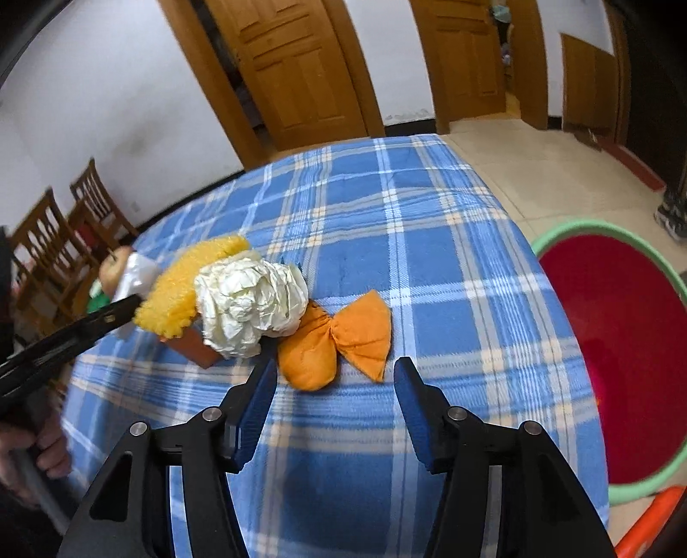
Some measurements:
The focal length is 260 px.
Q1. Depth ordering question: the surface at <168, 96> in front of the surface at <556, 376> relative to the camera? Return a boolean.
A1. False

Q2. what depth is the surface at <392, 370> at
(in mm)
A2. ~135 millimetres.

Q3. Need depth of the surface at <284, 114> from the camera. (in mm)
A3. ~1660 millimetres.

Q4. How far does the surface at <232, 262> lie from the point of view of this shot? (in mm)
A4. ~125 millimetres.

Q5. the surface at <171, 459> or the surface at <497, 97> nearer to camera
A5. The surface at <171, 459>.

